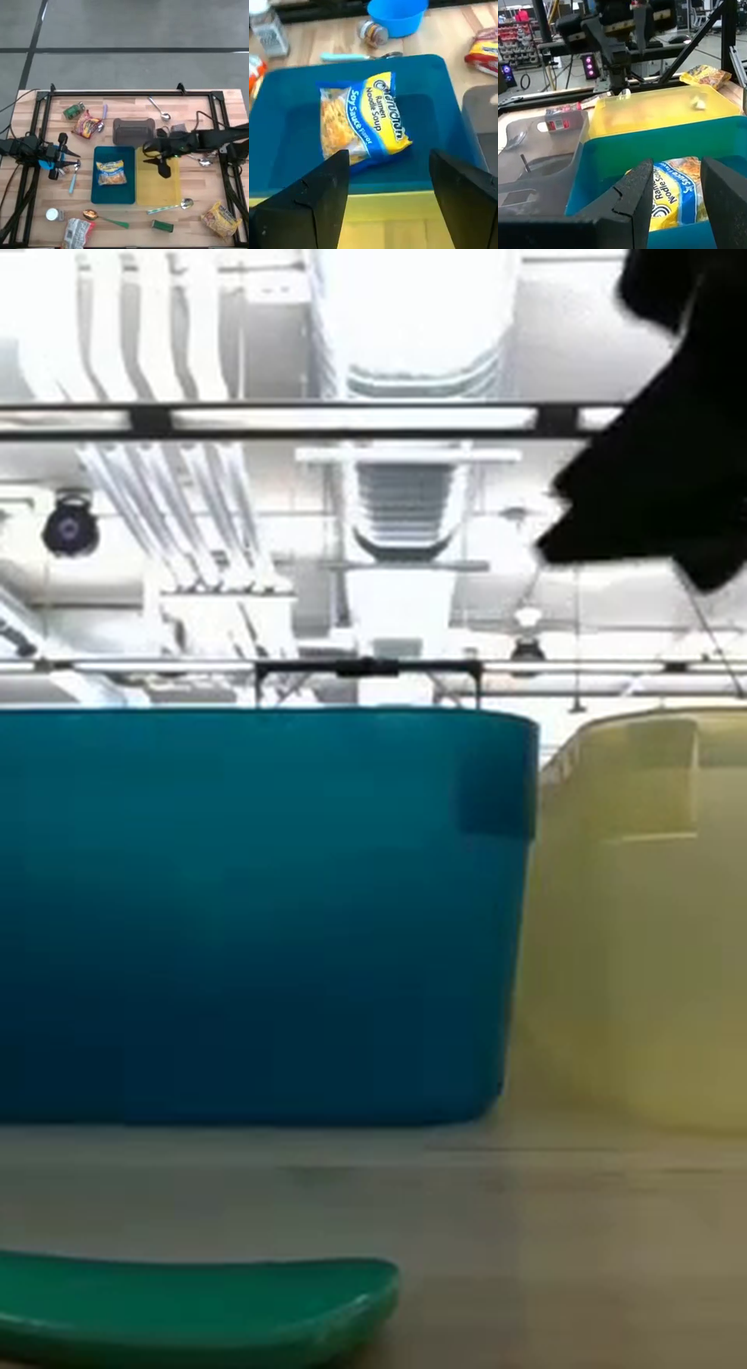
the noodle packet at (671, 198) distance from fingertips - 13 centimetres
